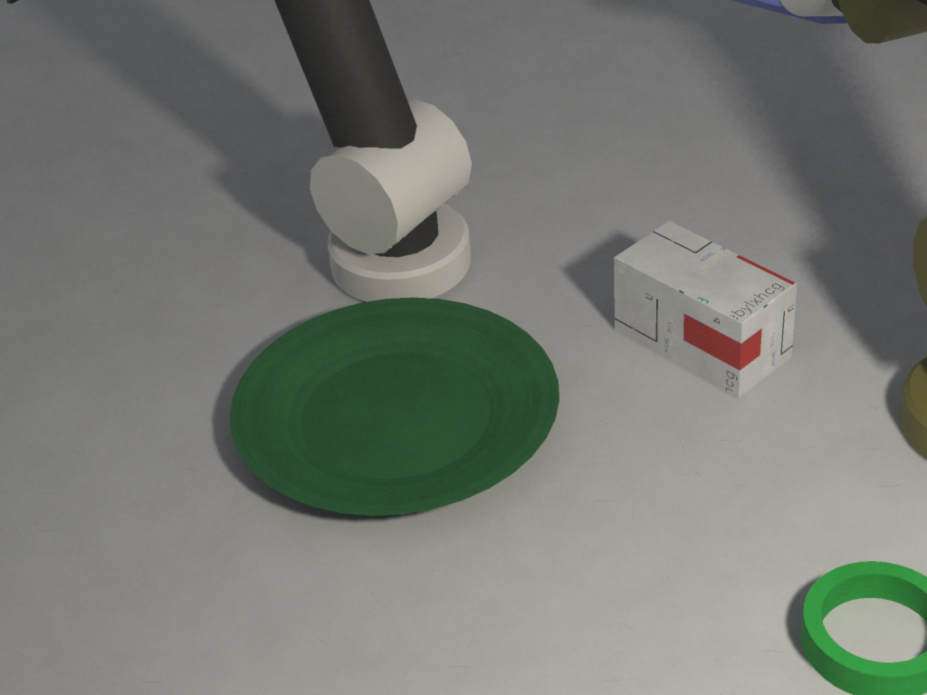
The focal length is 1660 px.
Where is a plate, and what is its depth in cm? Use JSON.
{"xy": [394, 406], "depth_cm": 129.9}
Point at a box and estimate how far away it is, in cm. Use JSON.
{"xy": [704, 308], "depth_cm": 126.1}
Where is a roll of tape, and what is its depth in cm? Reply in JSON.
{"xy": [851, 665], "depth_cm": 104.6}
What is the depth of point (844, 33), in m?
1.715
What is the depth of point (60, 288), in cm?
145.9
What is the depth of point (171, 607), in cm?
115.6
